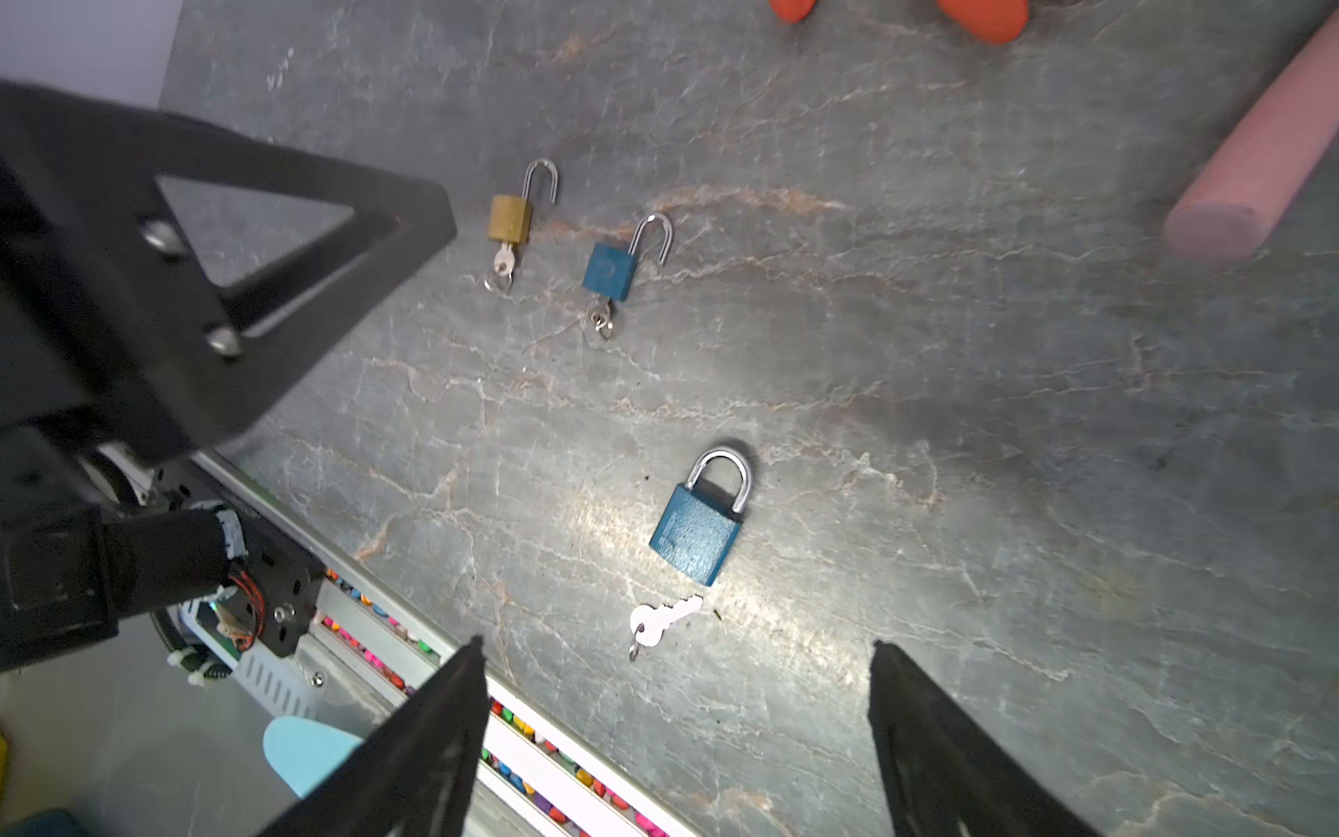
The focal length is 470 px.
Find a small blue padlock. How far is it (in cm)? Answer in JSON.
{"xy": [699, 524], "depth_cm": 23.1}
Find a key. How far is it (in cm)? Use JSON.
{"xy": [648, 620], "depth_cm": 25.2}
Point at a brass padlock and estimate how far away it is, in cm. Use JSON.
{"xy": [509, 219], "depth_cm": 27.8}
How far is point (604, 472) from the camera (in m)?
0.26
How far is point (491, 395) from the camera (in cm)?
29.1
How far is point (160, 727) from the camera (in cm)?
39.1
